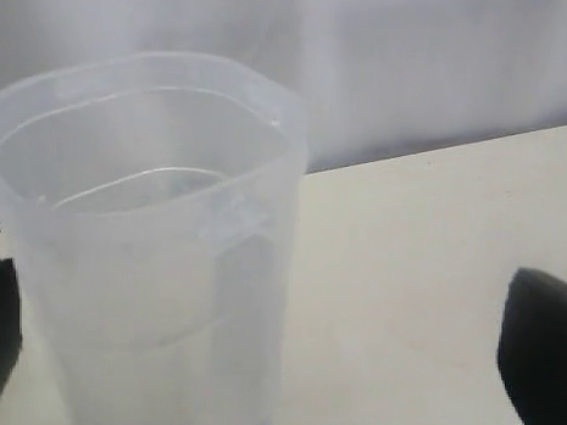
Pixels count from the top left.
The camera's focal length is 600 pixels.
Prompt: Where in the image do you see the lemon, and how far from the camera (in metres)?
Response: lemon not visible

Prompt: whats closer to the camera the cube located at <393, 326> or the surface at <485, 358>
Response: not in the image

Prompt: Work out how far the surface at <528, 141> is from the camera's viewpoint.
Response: 0.482 meters

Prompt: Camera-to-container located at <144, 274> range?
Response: 0.125 meters

